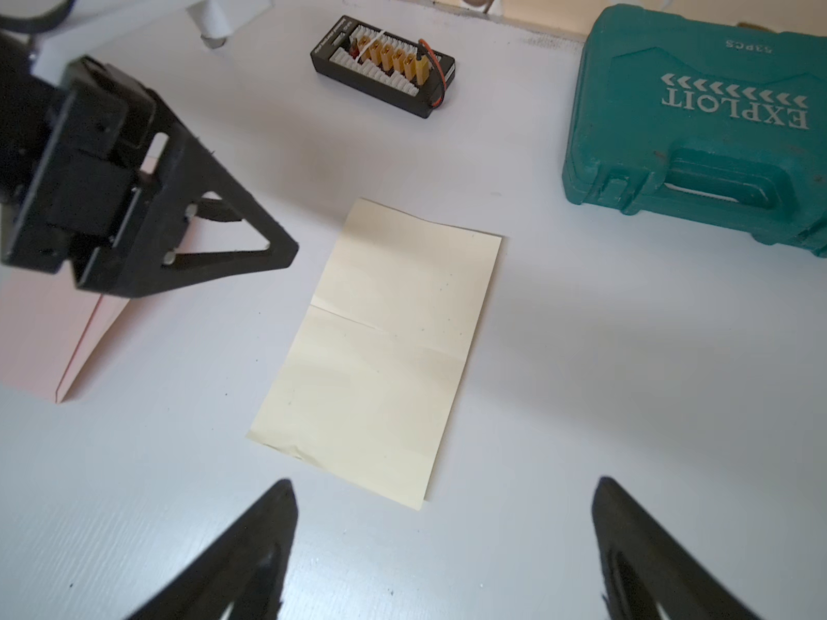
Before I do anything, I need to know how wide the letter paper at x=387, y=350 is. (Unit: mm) Probably around 141 millimeters.
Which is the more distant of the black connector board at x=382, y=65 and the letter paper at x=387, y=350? The black connector board.
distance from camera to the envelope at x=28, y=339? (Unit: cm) 29.4 centimeters or so.
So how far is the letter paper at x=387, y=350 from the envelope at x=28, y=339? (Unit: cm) About 30.7 centimeters.
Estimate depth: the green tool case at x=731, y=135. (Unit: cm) It's 27.5 centimeters away.
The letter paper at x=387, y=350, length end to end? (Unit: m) close to 0.213 meters
